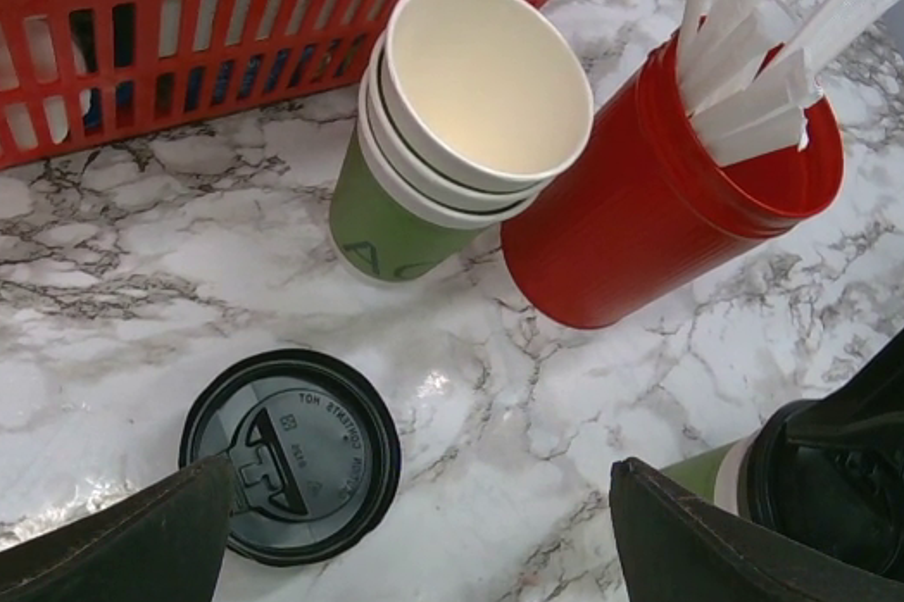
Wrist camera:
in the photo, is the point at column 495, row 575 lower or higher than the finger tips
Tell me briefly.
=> The point at column 495, row 575 is lower in the photo.
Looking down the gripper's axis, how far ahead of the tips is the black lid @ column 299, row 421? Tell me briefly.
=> Around 10.0cm to go.
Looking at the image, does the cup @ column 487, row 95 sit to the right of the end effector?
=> Yes.
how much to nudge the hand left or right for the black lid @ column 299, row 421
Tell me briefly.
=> Should be 6.0cm to the left.
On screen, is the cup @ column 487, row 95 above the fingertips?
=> Yes.
